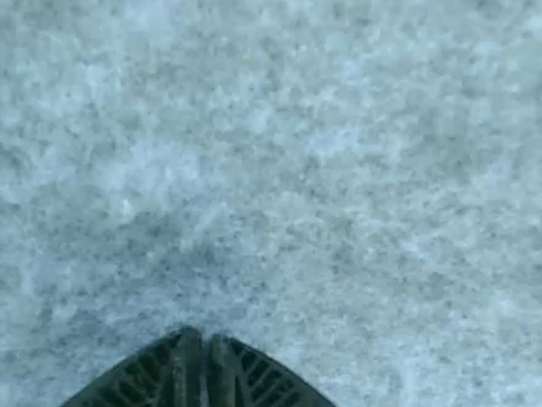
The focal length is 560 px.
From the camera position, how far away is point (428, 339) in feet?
0.389

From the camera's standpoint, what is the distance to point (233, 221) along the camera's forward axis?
11.3cm

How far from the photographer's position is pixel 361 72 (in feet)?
0.372

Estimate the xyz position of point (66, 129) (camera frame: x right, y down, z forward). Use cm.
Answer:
(-4.1, -1.5, 11.0)

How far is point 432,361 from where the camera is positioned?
4.68 inches

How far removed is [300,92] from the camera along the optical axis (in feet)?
0.369

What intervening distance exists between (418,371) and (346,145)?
5.0cm

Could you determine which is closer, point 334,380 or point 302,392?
point 302,392

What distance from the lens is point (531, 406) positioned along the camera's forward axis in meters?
0.121

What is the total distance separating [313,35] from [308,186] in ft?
0.096

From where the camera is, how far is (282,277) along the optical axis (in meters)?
0.115

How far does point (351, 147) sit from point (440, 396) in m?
0.056

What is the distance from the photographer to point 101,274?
0.112 metres

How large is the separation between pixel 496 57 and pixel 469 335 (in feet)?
0.185

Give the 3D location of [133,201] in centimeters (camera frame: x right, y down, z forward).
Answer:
(-2.8, 0.0, 11.1)

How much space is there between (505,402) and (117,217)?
3.56 inches

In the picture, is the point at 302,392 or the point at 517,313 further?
the point at 517,313

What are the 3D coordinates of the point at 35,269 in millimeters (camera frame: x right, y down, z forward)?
(-48, 13, 111)

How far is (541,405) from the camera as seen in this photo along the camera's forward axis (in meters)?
0.121

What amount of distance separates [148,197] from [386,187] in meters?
0.048
